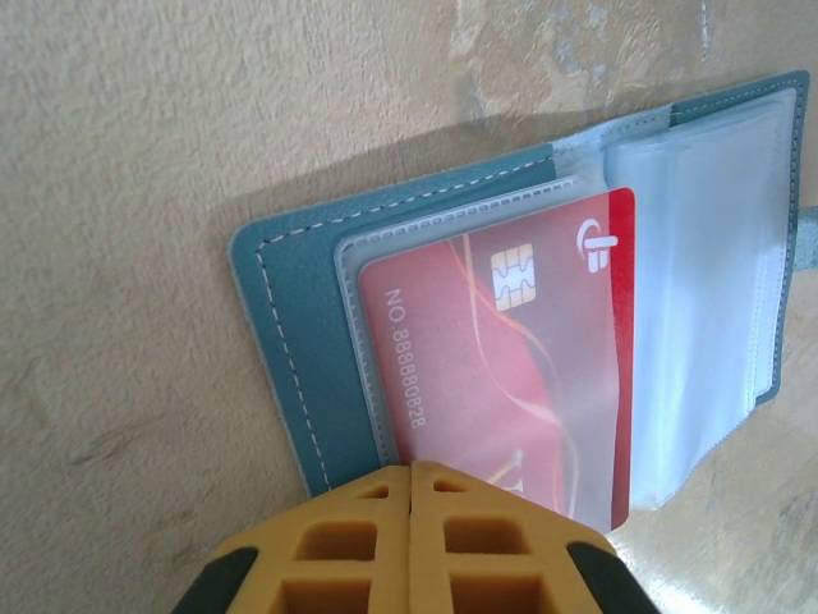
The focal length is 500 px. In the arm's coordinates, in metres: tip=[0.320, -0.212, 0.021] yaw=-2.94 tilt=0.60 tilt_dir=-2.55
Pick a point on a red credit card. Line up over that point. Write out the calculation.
Red credit card: at (501, 322)
Where the gripper would land: (392, 470)
Error right in the picture ≈ 0.015 m
Error up in the picture ≈ 0.031 m
Picture right, in the arm's axes = (cos(yaw), sin(yaw)) = (cos(-2.94), sin(-2.94)) = (-0.980, -0.200)
Picture up, in the arm's axes = (-sin(yaw), cos(yaw)) = (0.200, -0.980)
Move = error right × picture right + error up × picture up = 0.015 × (-0.980, -0.200) + 0.031 × (0.200, -0.980) = (-0.008, -0.033) m
New position = tip + move = (0.320, -0.212) + (-0.008, -0.033) = (0.312, -0.245) m
Length of the move = √((-0.008)² + (-0.033)²) = 0.034 m
Lined up already (within 0.02 m)? 0.034 ≥ 0.02, so no
